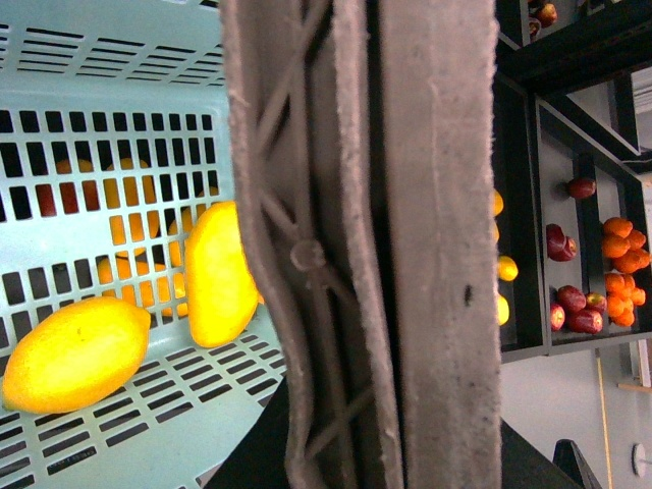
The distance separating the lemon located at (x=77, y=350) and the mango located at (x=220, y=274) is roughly 103 millimeters.
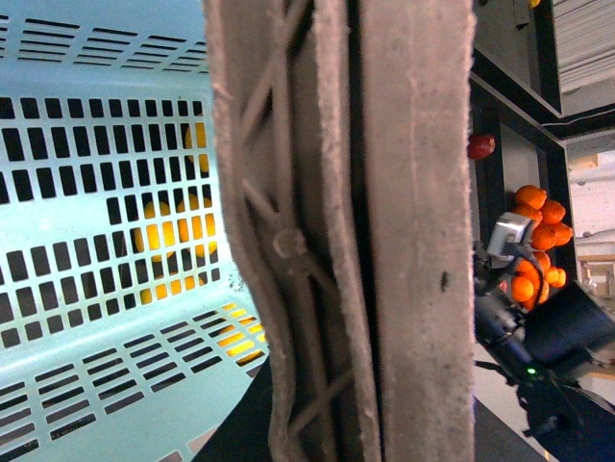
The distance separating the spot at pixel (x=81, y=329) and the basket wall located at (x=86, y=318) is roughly 10 millimeters.
